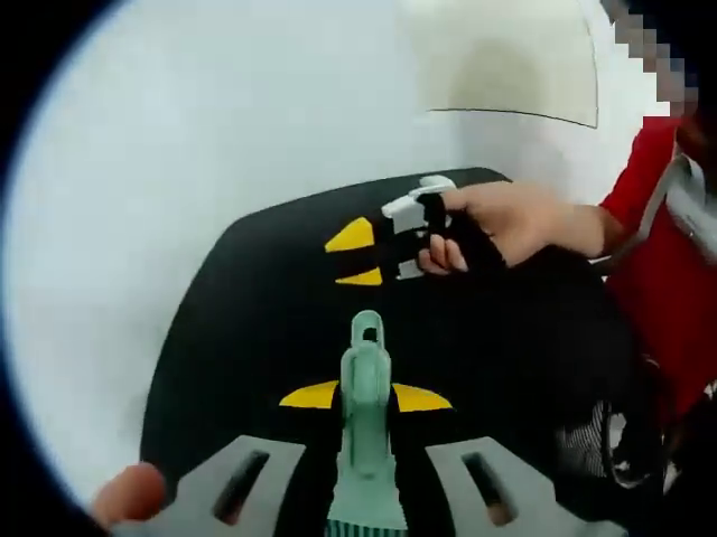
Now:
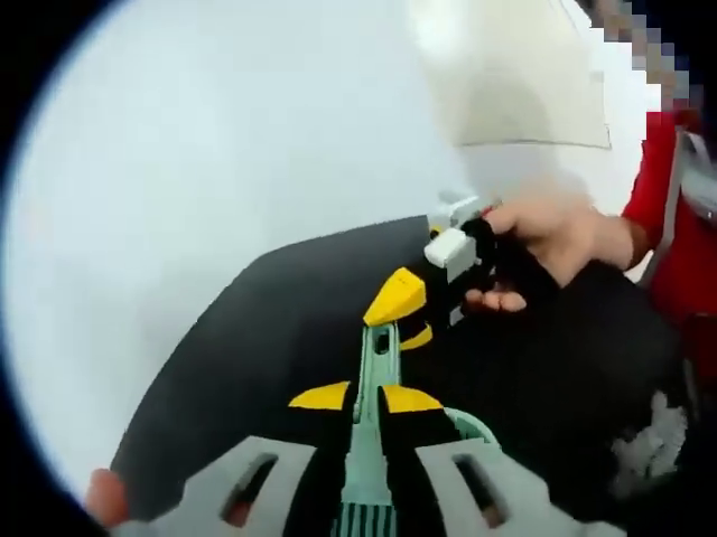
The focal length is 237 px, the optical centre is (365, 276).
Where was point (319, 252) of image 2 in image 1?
[294, 221]
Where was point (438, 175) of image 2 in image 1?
[418, 139]
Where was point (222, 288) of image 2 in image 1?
[198, 266]
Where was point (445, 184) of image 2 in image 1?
[425, 149]
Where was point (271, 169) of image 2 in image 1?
[239, 135]
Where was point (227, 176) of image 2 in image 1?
[193, 146]
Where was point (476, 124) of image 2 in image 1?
[463, 91]
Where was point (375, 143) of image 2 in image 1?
[352, 106]
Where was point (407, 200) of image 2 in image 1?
[384, 164]
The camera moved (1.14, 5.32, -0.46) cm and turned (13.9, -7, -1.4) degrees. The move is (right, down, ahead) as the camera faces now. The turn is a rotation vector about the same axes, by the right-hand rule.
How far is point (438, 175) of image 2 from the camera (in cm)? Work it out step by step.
In image 1: (418, 139)
Lens distortion: too large to triangulate
Estimated depth ~ 49.7 cm
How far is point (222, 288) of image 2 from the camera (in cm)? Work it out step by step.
In image 1: (198, 266)
Lens distortion: too large to triangulate
Estimated depth ~ 47.6 cm
